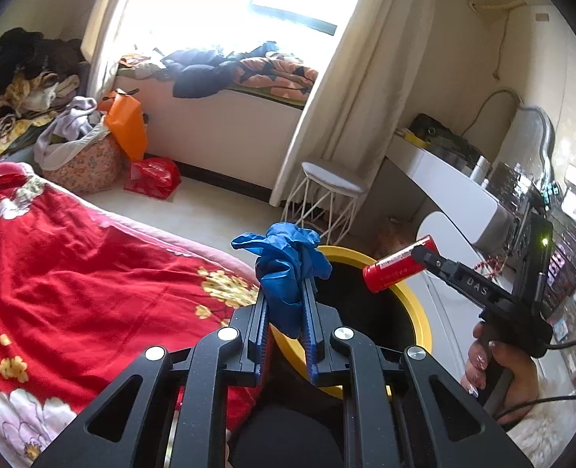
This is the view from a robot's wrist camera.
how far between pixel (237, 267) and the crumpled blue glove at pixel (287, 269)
25.7 cm
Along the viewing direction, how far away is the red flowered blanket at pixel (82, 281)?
19.7 cm
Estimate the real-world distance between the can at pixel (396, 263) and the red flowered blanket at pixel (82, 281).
37.0 cm
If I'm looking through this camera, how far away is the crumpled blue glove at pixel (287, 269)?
10.8 cm
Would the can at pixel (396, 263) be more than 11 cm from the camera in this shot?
yep
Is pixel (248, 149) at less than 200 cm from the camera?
yep
